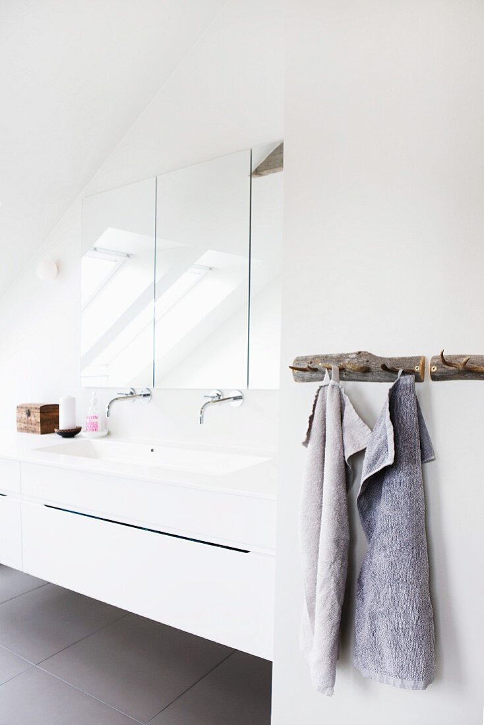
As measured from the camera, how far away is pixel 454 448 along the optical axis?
115 centimetres

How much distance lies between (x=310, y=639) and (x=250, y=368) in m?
1.05

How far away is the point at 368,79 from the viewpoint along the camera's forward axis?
4.15 ft

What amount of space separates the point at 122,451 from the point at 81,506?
48cm

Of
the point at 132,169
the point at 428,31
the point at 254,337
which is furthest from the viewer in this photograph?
the point at 132,169

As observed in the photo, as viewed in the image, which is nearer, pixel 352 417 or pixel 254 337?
pixel 352 417

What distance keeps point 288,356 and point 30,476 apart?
1196mm

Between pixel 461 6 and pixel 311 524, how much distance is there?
1.15 metres

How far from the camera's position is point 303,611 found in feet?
4.19

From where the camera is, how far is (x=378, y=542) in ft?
3.80

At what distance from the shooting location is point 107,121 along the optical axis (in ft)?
7.88

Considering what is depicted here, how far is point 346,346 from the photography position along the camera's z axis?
130cm

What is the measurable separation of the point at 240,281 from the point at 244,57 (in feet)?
2.82

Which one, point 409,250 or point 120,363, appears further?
point 120,363

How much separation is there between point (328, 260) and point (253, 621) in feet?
3.19

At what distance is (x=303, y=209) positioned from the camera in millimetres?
1358

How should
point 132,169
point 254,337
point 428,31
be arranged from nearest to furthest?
point 428,31 → point 254,337 → point 132,169

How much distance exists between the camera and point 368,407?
1.27 m

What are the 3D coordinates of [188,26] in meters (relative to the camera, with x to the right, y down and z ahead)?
(-0.21, -1.32, 2.18)

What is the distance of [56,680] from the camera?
1.92 m

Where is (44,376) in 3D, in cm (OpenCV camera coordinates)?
(-101, 7, 283)

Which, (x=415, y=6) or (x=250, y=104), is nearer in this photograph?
(x=415, y=6)

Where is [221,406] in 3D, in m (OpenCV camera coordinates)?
(-0.08, 0.18, 2.20)
